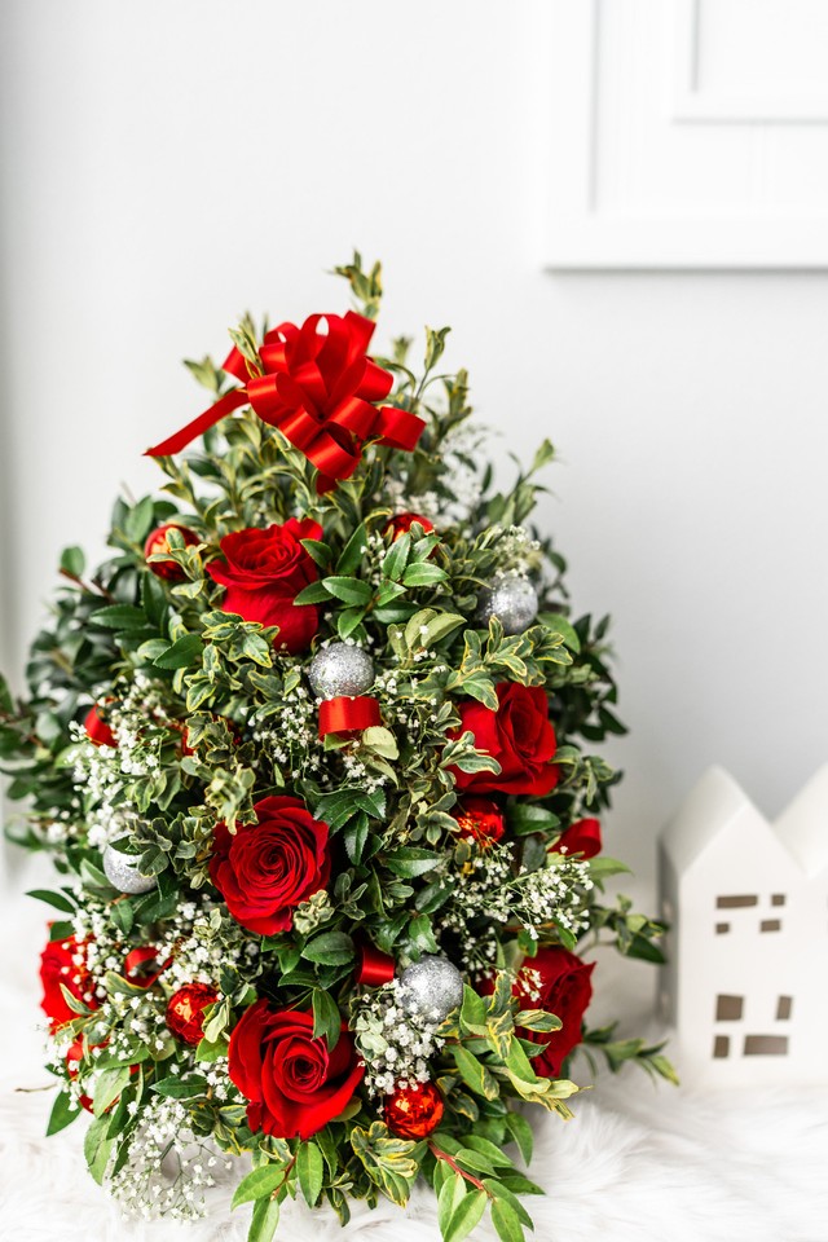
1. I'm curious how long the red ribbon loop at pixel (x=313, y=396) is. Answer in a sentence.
The true length of the red ribbon loop at pixel (x=313, y=396), not its pixel size, is 12.5 cm.
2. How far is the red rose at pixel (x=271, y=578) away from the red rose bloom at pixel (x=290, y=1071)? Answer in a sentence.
distance from the red rose at pixel (x=271, y=578) to the red rose bloom at pixel (x=290, y=1071) is roughly 20.7 cm
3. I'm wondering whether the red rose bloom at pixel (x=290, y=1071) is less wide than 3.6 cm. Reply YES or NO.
NO
